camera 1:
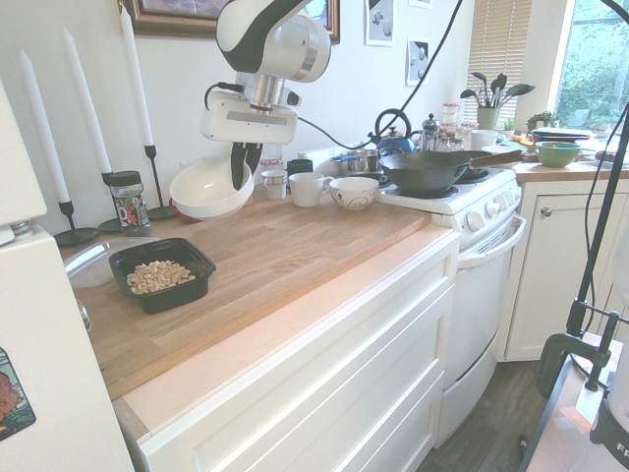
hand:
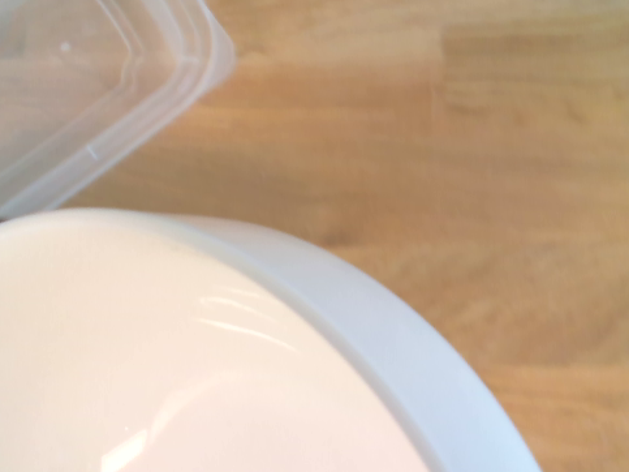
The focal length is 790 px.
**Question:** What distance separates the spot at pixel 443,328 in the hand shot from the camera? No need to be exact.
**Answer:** about 31 centimeters

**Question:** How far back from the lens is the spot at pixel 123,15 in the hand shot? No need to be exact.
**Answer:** about 37 centimeters

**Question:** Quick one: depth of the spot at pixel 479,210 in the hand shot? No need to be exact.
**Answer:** about 32 centimeters

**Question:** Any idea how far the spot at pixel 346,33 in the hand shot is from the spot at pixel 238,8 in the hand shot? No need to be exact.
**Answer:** about 5 centimeters

